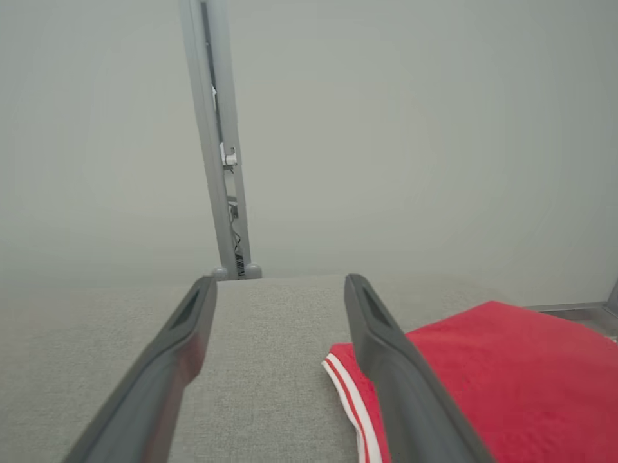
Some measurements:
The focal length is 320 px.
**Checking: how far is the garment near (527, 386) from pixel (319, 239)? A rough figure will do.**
55 cm

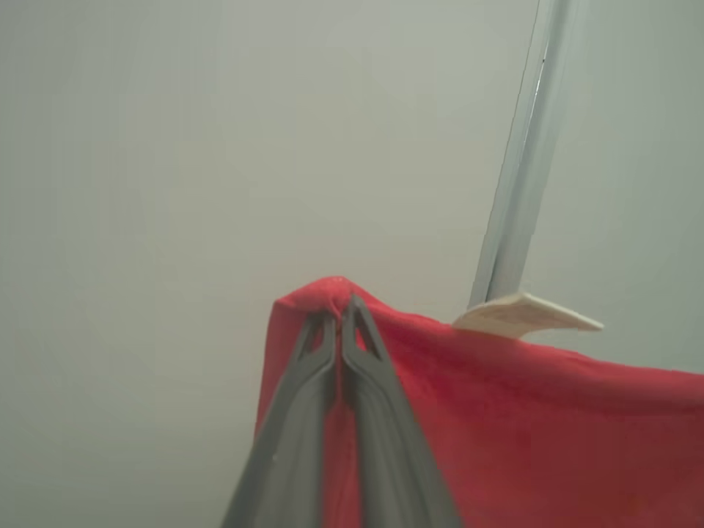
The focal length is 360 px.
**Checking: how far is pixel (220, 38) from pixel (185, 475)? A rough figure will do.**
50 cm

